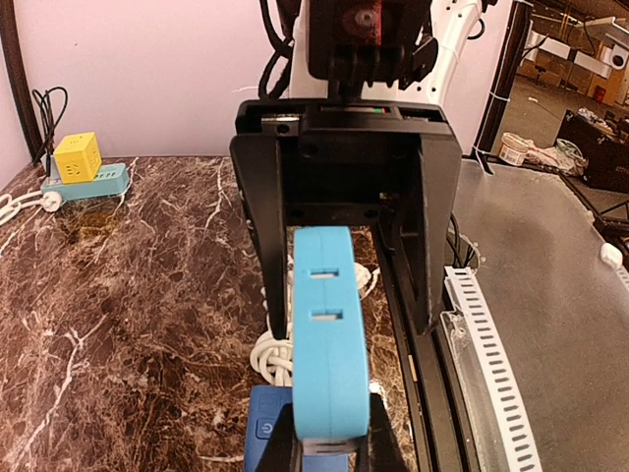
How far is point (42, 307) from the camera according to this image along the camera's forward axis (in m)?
0.31

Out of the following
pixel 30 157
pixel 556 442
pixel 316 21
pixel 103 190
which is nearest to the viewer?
pixel 316 21

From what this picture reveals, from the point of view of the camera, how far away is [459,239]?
449mm

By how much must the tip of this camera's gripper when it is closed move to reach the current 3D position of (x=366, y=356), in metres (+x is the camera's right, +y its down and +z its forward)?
(0.011, -0.028, -0.022)

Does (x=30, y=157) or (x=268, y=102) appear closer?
(x=268, y=102)

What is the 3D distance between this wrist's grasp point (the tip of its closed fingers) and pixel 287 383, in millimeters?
198

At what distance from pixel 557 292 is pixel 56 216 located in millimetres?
763

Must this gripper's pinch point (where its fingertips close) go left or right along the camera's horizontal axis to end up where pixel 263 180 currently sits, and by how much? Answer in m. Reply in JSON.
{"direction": "left", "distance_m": 0.019}

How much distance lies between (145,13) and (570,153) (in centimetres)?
348.6

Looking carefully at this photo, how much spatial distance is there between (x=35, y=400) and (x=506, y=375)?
48.0cm

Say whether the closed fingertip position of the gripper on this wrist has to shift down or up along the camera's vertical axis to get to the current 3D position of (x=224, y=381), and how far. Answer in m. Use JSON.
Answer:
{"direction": "down", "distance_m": 0.076}

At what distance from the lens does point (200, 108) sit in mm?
602

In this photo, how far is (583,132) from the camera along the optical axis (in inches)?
96.21

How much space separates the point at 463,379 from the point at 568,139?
3693mm

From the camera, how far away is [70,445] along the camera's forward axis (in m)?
0.21

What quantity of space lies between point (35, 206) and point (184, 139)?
12.78 inches

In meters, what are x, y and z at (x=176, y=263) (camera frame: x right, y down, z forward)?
(-0.157, 0.031, 0.387)

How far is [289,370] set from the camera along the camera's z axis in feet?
0.92

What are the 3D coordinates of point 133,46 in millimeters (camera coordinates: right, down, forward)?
(-329, -362, 512)

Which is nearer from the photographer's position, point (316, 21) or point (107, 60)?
point (316, 21)

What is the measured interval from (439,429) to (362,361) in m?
0.26

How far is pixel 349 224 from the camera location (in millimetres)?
185

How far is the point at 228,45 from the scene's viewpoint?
526 mm

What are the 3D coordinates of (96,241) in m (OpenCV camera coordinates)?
(-0.287, 0.005, 0.401)

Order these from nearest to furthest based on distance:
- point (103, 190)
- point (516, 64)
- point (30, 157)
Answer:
point (103, 190), point (516, 64), point (30, 157)

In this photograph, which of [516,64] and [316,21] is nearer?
[316,21]

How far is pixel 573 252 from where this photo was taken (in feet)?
1.48
